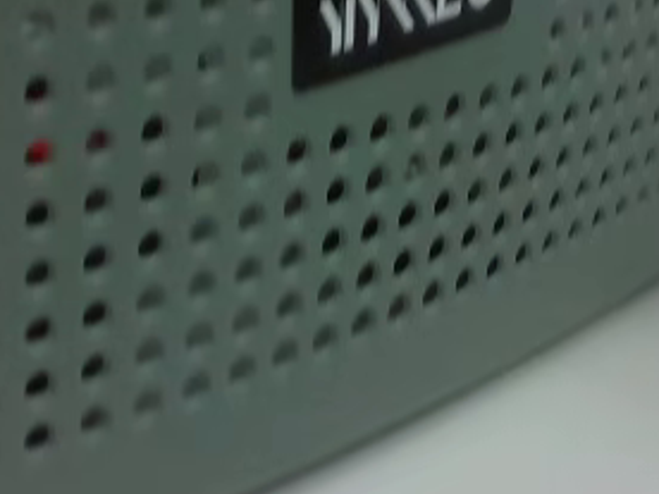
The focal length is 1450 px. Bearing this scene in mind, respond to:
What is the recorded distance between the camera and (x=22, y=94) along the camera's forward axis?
0.208 metres

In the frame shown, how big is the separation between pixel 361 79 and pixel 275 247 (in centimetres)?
3.3

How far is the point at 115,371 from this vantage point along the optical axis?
0.242 m

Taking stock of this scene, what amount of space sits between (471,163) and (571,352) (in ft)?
0.290

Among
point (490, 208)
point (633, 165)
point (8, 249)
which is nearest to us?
point (8, 249)

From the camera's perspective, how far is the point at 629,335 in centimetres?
37.1

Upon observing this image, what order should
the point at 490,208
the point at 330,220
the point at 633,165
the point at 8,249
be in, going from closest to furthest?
the point at 8,249 < the point at 330,220 < the point at 490,208 < the point at 633,165

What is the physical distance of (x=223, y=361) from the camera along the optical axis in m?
0.258

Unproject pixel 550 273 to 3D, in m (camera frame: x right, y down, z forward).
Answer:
(0.050, 0.006, 0.331)

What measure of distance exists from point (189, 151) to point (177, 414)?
0.166 feet

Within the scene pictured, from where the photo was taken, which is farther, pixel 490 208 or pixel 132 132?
pixel 490 208

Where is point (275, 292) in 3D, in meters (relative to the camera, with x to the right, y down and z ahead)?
(-0.010, 0.008, 0.260)

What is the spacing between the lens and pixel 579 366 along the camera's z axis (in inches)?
13.96

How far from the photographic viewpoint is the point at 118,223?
229 mm

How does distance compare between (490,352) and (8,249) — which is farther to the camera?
(490,352)

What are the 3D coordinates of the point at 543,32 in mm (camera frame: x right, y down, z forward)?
(43, -43, 291)

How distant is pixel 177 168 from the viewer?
233 millimetres

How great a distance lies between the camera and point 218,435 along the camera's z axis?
0.877 feet

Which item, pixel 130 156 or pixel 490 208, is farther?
pixel 490 208

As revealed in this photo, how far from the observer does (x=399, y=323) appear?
293 millimetres

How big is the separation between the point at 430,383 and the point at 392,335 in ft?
0.080

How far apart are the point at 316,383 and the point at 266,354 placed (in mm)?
18
